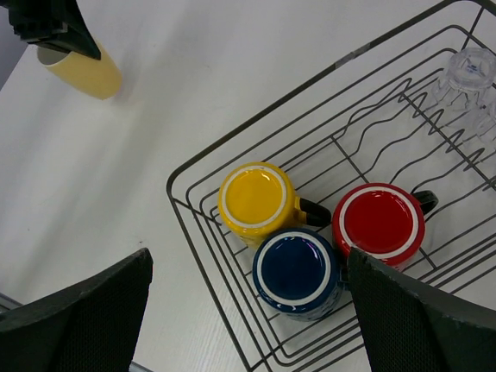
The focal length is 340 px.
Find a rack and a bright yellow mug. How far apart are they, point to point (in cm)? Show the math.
Rack: pixel (354, 127), depth ≈ 46.5 cm
Bright yellow mug: pixel (258, 203), depth ≈ 34.6 cm
Difference in the image plane ≈ 17.2 cm
Depth difference = 46.5 - 34.6 = 11.9 cm
Distance = sqrt(difference in the image plane^2 + depth difference^2) = sqrt(17.2^2 + 11.9^2) = 20.9 cm
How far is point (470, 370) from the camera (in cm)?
6.3
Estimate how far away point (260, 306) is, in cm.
41.3
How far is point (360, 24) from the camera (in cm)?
52.1
